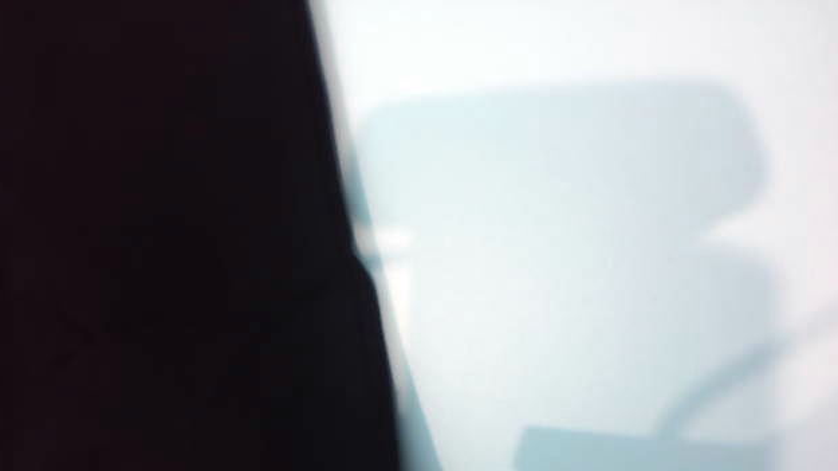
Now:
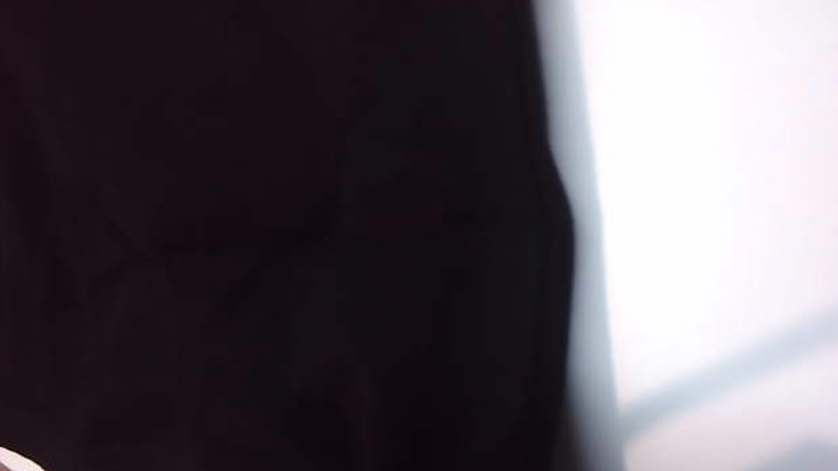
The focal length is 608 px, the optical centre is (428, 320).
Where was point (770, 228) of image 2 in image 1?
[484, 286]
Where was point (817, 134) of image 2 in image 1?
[496, 238]
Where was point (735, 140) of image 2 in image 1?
[462, 242]
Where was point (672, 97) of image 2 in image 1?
[432, 222]
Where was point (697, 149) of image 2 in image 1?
[447, 247]
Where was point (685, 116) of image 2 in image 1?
[439, 231]
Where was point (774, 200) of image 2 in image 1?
[483, 271]
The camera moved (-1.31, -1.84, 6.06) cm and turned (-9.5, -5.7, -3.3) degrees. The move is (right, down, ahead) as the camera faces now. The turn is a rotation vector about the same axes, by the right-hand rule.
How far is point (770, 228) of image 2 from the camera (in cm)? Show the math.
Same point in image 1: (484, 286)
Lens distortion: small
With the camera's turn undone = (484, 286) rotated by (9.5, 5.7, 3.3) degrees = (553, 187)
Shift in x = 553 − 770 = -217 px
Pixels from centre = 553 − 428 = 125 px
Depth = (focal length × move right − pixels from centre × move ahead) ÷ shift = (608 × (-1.31) − 125 × 6.06) ÷ (-217) = (-796.48 − 757.5) ÷ (-217) = -1553.98 ÷ (-217) = 7.2 cm
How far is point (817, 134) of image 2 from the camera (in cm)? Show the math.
Same point in image 1: (496, 238)
Lens distortion: small
With the camera's turn undone = (496, 238) rotated by (9.5, 5.7, 3.3) degrees = (570, 136)
Shift in x = 570 − 817 = -247 px
Pixels from centre = 570 − 428 = 142 px
Depth = (focal length × move right − pixels from centre × move ahead) ÷ shift = (608 × (-1.31) − 142 × 6.06) ÷ (-247) = (-796.48 − 860.52) ÷ (-247) = -1657 ÷ (-247) = 6.7 cm
